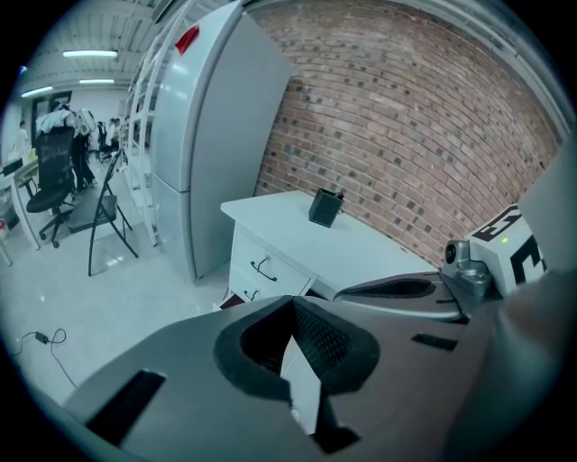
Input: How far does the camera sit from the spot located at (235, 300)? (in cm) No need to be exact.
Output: The z-distance from the camera to the spot located at (235, 300) is 67 cm.
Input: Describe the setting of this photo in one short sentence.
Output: It is an indoor workspace with a shiny pale floor, office furniture and a tall fridge-like cabinet.
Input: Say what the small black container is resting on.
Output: the white desk with drawers
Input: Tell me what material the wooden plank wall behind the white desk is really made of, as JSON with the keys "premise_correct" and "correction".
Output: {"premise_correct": false, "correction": "The wall behind the white desk is brick, not wooden planks."}
